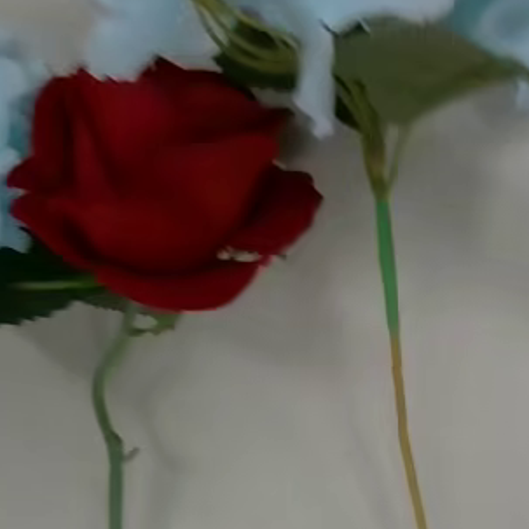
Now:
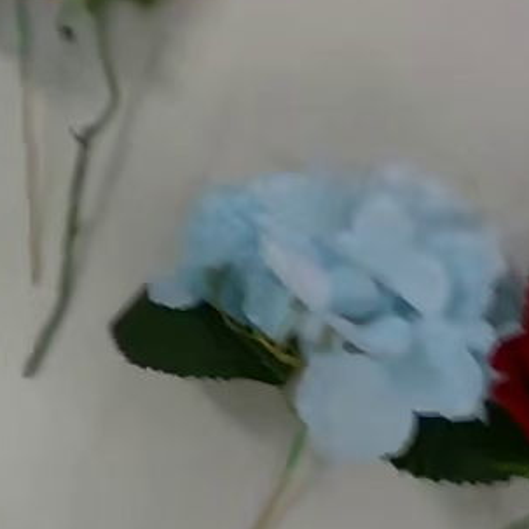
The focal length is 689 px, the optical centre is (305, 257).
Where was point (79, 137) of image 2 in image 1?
out of view
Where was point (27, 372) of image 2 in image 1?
out of view
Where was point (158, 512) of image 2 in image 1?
out of view
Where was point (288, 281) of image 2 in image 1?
out of view
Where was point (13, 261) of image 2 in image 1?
out of view
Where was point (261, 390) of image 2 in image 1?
out of view
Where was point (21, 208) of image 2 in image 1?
out of view
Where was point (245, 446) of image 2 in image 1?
out of view
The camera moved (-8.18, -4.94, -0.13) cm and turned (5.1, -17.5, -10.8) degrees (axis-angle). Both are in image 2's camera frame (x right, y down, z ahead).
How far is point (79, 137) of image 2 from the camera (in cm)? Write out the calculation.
Match in image 1: out of view, so can't triangulate
Estimated depth ~ 40.6 cm
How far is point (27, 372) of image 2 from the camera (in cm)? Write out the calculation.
Match in image 1: out of view, so can't triangulate
Estimated depth ~ 44.3 cm
